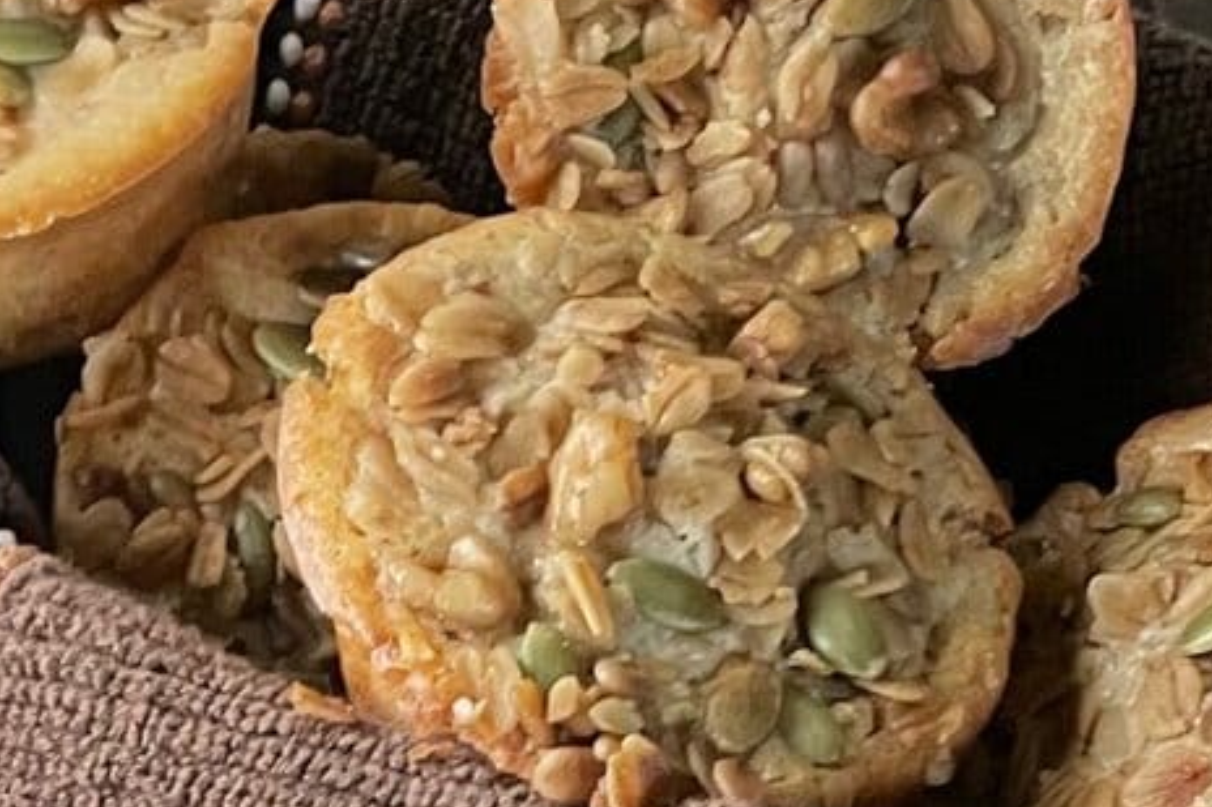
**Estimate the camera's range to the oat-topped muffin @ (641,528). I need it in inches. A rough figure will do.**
21in

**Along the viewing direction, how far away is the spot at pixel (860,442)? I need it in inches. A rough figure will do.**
21in

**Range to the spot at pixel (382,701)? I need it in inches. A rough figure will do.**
21in

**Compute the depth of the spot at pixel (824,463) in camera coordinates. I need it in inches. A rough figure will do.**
21in

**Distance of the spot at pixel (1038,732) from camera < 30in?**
yes

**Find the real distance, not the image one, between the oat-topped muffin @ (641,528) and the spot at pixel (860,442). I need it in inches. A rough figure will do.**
1in

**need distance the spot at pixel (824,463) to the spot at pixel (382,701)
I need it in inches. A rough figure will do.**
2in

